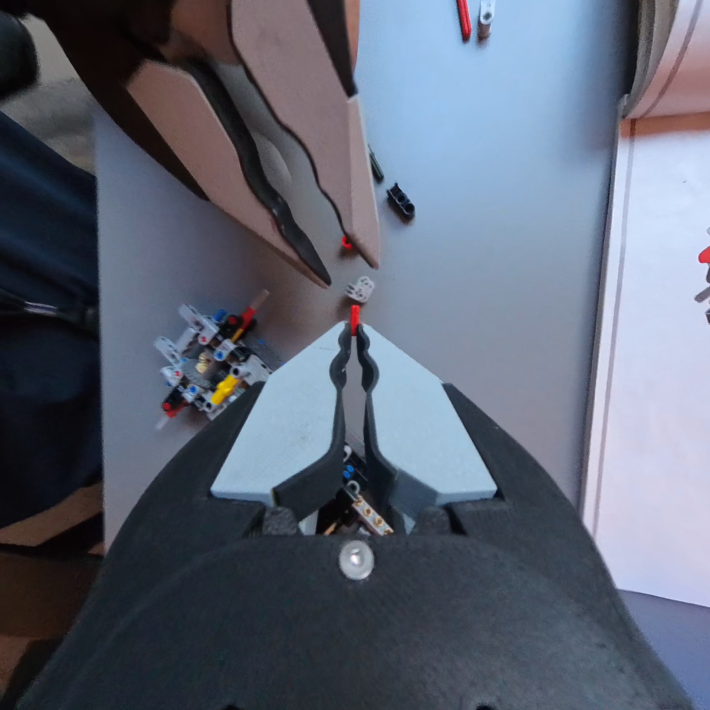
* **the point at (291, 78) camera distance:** 96 mm
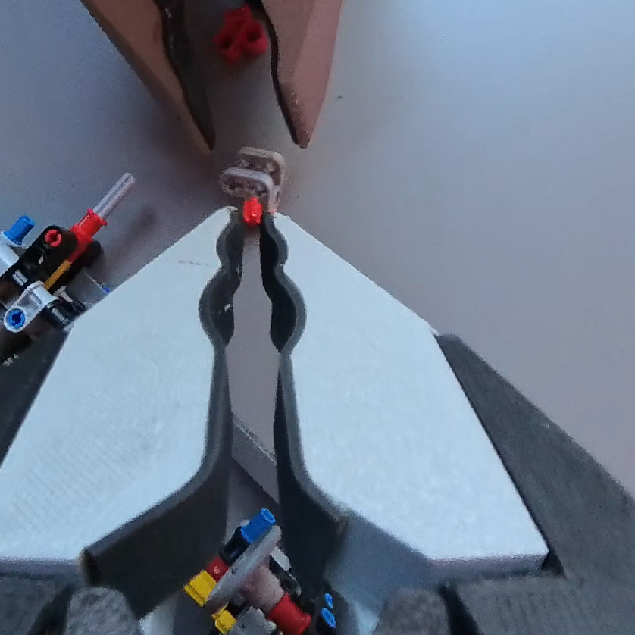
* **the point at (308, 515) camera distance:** 73 mm
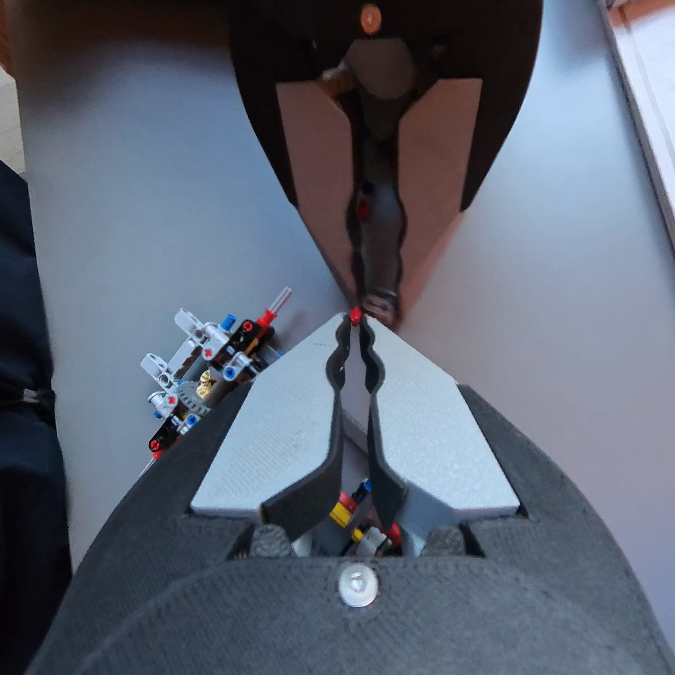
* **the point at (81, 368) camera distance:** 230 mm
